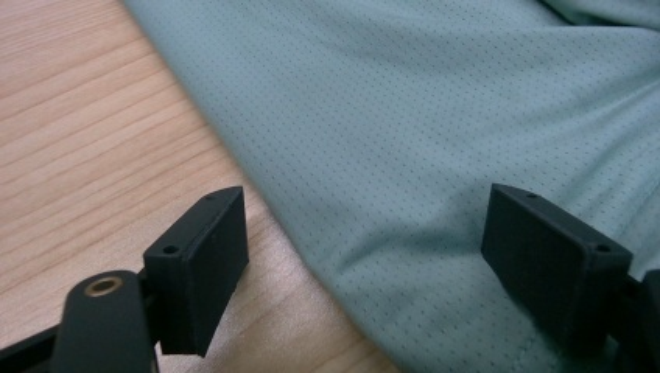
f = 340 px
distance from camera to pixel [315, 190]? In inches, please.
Answer:
3.7 in
distance camera pixel [97, 117]
In inches, please.
Answer:
4.8 in
Which is nearest the camera out of pixel [195, 311] and pixel [178, 163]?
Answer:
Pixel [195, 311]
